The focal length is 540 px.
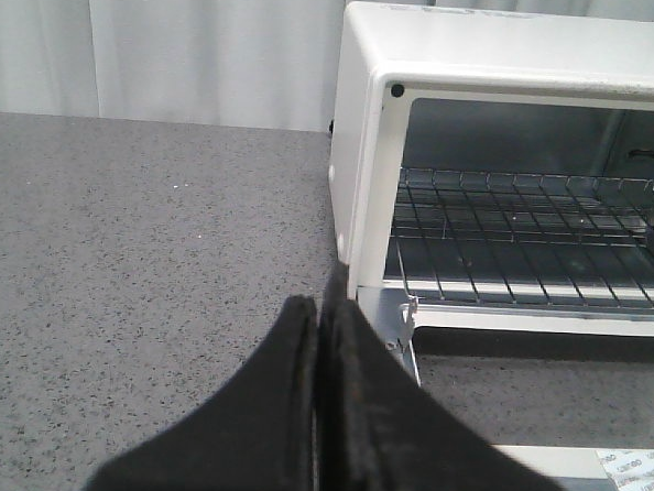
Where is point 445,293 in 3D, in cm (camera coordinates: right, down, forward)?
(8.6, 3.4, 39.4)

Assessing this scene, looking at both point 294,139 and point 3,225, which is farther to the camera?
point 294,139

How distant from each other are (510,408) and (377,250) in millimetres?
135

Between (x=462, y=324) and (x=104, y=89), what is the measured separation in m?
0.567

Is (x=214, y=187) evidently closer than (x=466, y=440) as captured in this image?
No

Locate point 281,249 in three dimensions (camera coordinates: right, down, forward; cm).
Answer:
(-4.3, 0.3, 50.2)

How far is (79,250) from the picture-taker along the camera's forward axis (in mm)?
478

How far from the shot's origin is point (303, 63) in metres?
0.692

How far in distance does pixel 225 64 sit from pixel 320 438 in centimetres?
65.9

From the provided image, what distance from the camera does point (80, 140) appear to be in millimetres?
662

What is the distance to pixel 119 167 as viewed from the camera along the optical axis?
61.2cm

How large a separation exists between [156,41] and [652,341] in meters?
0.620

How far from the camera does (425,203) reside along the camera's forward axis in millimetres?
523

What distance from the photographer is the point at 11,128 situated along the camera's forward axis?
0.677 m

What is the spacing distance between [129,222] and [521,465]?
0.506m

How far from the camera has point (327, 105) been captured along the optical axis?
0.726 metres

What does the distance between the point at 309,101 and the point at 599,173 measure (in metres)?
0.369

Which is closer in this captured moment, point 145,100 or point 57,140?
point 57,140

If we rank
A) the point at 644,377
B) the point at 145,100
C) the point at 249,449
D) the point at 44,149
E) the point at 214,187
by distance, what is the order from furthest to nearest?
the point at 145,100 > the point at 44,149 > the point at 214,187 > the point at 644,377 > the point at 249,449

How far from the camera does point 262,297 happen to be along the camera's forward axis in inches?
17.41

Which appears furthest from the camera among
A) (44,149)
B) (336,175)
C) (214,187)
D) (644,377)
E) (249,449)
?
(44,149)

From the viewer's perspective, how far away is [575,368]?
399 mm

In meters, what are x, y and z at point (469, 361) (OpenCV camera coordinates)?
(0.103, 0.083, 0.396)
